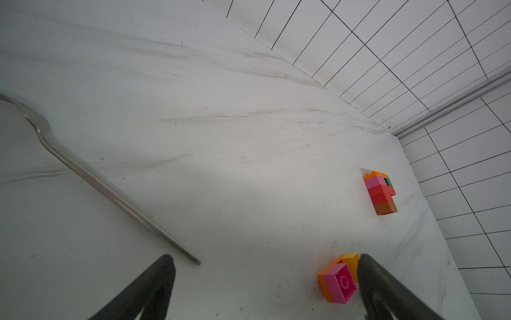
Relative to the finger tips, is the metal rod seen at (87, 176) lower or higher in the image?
higher
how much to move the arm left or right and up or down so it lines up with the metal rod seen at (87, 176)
14.9 cm to the left / 0.9 cm up
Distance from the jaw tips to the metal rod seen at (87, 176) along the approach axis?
6.7 cm
